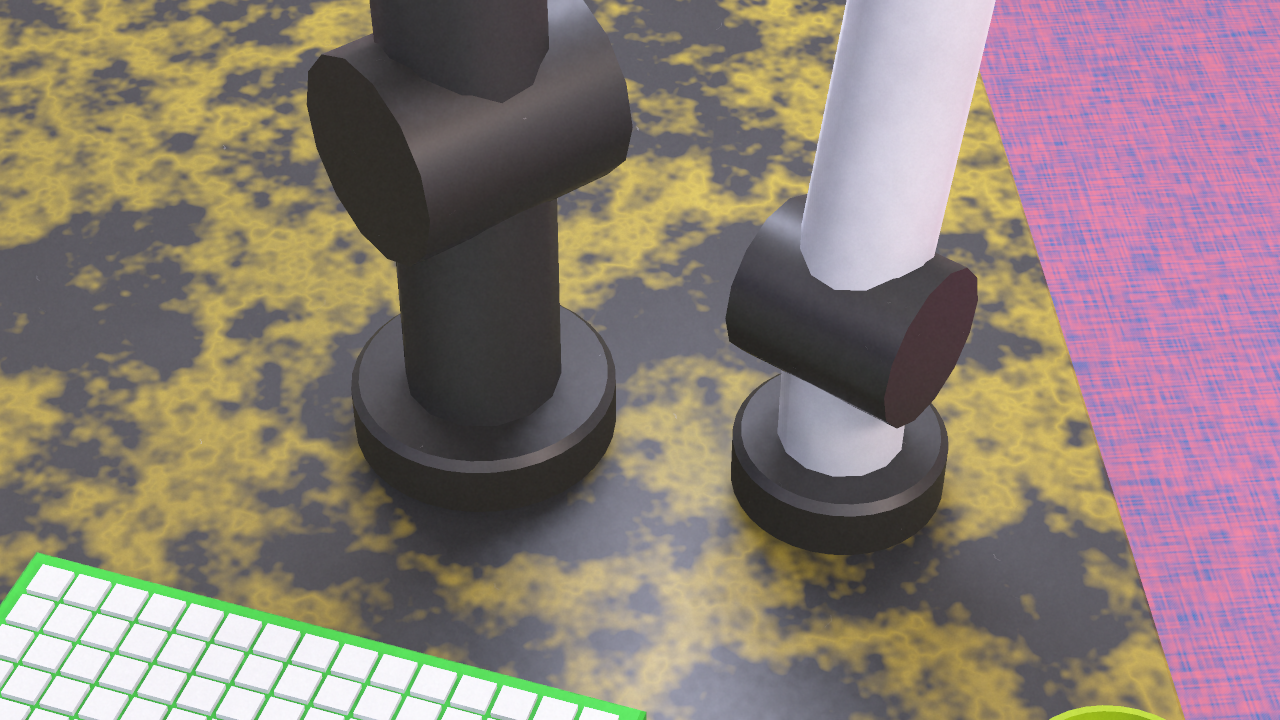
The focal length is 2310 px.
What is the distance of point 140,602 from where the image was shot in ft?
3.463

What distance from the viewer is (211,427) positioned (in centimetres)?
116.2

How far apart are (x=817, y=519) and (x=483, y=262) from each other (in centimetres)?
19.8

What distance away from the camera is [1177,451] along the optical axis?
2015 millimetres

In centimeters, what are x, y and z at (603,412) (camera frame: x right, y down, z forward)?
(-1.8, 2.6, 112.6)

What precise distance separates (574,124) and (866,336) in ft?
0.519

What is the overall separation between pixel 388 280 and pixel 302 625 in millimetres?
255

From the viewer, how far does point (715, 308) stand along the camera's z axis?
122.9 cm

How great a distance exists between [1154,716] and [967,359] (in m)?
0.311

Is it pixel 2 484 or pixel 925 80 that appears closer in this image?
pixel 925 80

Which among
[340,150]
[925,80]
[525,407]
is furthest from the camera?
[525,407]

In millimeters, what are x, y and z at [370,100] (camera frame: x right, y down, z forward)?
(-114, -110, 978)

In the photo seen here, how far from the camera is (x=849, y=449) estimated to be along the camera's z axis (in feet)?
3.539

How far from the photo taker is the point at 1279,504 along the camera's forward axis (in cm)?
197.0

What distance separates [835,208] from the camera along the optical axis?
3.297ft

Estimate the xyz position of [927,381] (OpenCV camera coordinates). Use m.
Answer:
(0.131, 0.010, 1.054)

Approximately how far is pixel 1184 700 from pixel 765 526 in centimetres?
82.3

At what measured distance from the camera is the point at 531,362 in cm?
109.8

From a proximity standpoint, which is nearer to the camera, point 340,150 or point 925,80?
point 925,80

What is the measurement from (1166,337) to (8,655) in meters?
1.341

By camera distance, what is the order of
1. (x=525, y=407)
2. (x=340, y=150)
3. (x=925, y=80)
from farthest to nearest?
(x=525, y=407), (x=340, y=150), (x=925, y=80)

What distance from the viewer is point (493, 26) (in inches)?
37.83

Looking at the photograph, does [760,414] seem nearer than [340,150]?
No
